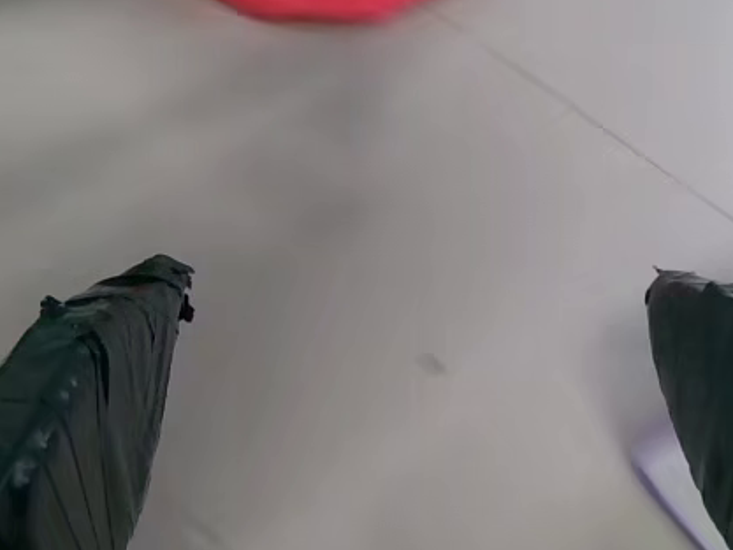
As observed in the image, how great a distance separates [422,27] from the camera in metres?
0.398

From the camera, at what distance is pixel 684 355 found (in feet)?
0.300

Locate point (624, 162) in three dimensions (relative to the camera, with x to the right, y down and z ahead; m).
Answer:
(0.133, -0.058, 0.358)

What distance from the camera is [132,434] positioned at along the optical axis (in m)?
0.080

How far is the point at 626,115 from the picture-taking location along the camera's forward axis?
1.242 ft

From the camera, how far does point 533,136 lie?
35.6 centimetres

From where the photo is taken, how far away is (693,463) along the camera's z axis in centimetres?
9.1

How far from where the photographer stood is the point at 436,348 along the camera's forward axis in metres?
0.256

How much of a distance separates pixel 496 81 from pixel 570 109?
4.3 cm

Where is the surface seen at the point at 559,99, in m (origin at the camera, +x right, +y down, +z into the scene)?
(0.107, -0.097, 0.382)

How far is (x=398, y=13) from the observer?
40.4cm

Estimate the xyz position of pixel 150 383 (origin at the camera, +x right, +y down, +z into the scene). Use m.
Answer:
(-0.027, 0.014, 0.088)

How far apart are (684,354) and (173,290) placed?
0.068 m

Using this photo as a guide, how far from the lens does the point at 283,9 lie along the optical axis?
14.78 inches
